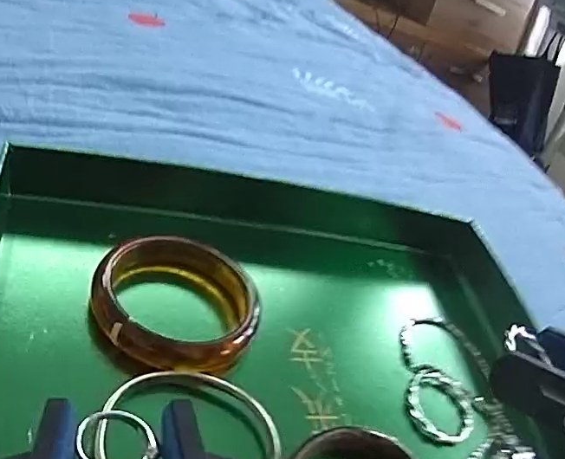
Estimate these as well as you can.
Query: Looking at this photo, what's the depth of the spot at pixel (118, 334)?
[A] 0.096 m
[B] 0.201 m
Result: [B]
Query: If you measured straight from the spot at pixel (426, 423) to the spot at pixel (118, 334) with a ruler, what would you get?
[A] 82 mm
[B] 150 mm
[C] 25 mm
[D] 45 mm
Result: [B]
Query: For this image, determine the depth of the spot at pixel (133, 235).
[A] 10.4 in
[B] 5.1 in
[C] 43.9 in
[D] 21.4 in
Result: [A]
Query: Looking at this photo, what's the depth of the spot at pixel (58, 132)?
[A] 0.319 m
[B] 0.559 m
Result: [A]
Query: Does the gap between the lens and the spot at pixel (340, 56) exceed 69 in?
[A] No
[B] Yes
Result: [A]
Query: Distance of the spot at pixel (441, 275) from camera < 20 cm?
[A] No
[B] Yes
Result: [A]
